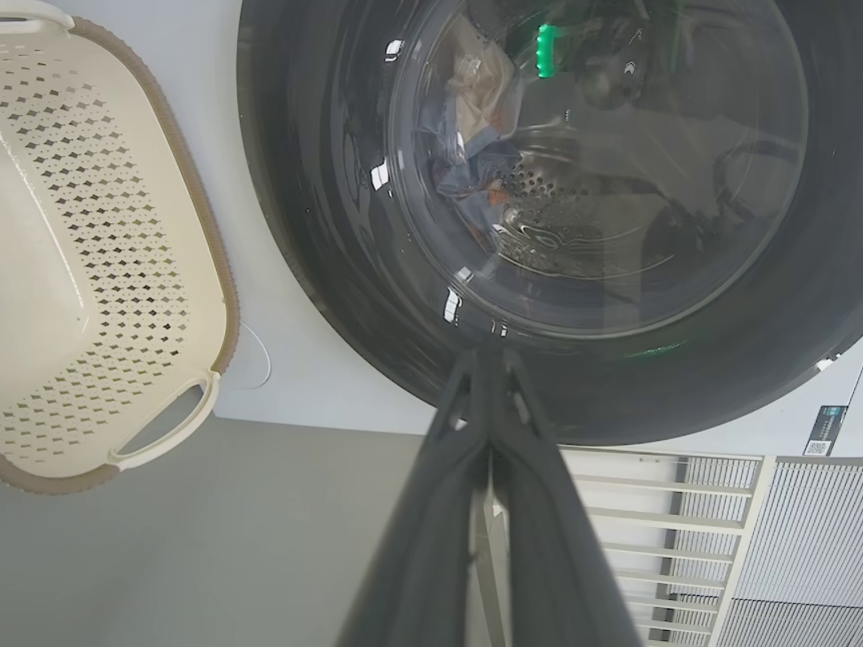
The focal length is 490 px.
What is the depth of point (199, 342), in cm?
42.7
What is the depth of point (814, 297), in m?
0.333
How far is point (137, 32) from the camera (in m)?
0.353
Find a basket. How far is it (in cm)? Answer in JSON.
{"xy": [50, 319], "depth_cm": 40.4}
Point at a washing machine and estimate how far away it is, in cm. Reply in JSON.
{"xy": [625, 149], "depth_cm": 36.9}
